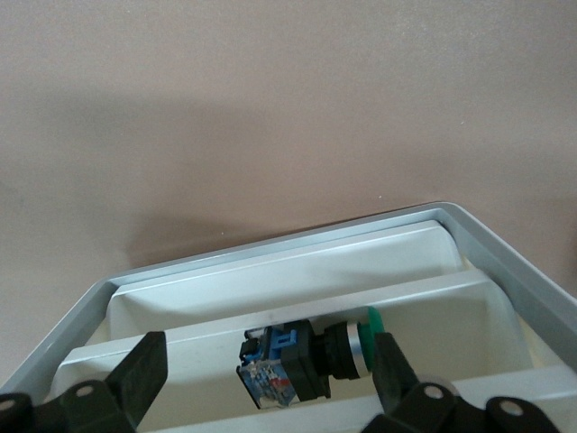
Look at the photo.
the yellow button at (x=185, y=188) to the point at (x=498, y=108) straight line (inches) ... not in frame
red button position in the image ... can't see any red button
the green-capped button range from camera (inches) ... 6.5
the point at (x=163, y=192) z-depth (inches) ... 10.4
